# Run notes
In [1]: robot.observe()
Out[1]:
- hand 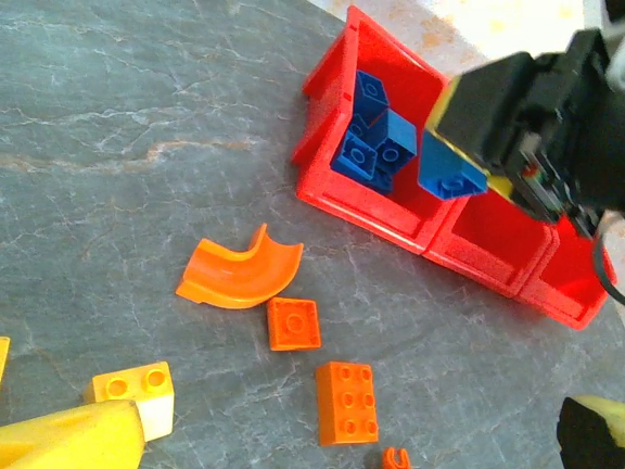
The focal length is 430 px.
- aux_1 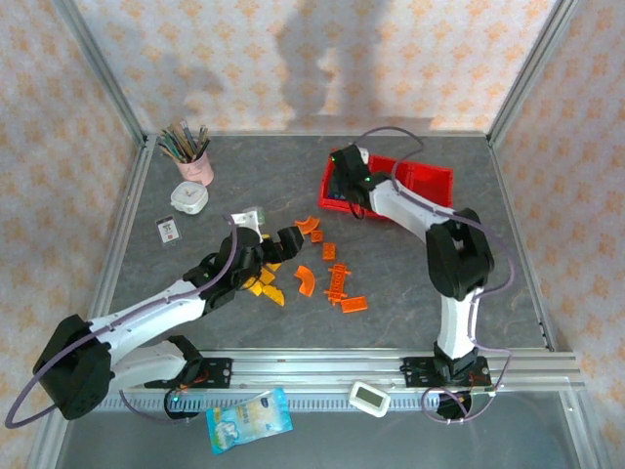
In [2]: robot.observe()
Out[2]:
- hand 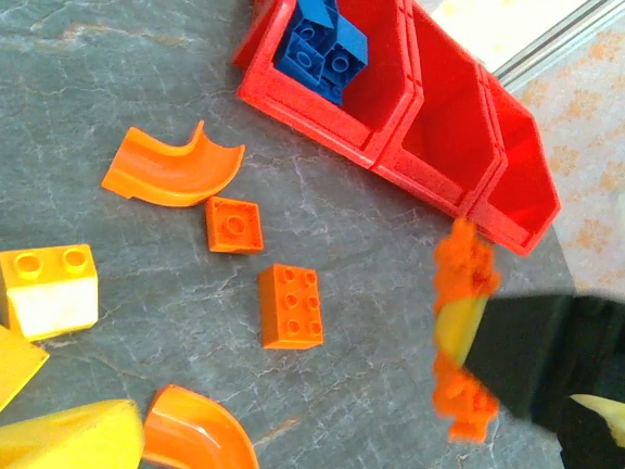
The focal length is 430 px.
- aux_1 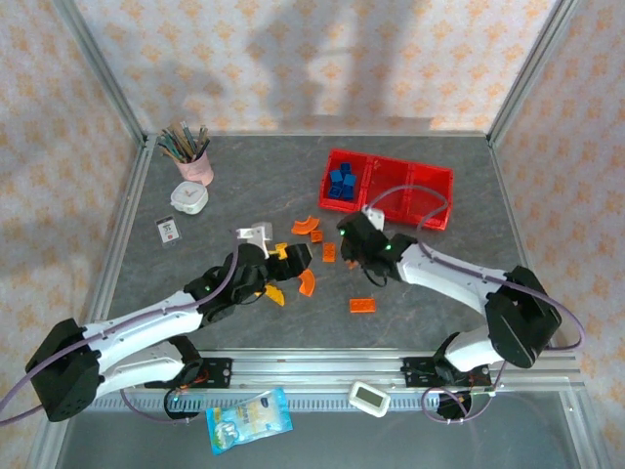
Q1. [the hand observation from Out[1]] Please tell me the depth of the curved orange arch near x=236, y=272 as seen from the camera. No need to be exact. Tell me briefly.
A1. The estimated depth of the curved orange arch near x=236, y=272 from the camera is 0.26 m.

